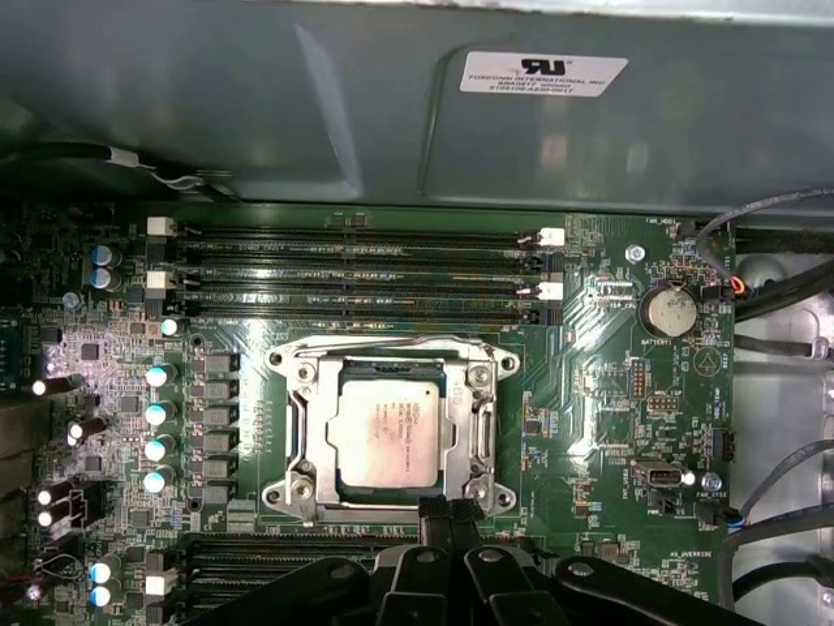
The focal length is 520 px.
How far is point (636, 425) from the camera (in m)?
0.21
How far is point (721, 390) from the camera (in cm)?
21.6
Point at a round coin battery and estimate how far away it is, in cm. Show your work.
Location: (669, 309)
Edge pixels: (637, 310), (697, 310)
Apparent size = 697 - 637 = 60 px
Actual size ~ 2.4 cm
Depth = focal length * actual size / apparent size = 520 * 2.4 / 60 = 20.8 cm
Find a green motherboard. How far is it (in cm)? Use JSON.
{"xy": [614, 390], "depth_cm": 21.4}
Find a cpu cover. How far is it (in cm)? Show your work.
Location: (477, 419)
Edge pixels: (287, 429), (495, 433)
Apparent size = sqrt((495 - 287)**2 + (433 - 429)**2) = 208 px
Actual size ~ 8.3 cm
Depth = focal length * actual size / apparent size = 520 * 8.3 / 208 = 20.8 cm
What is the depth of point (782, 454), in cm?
23.2
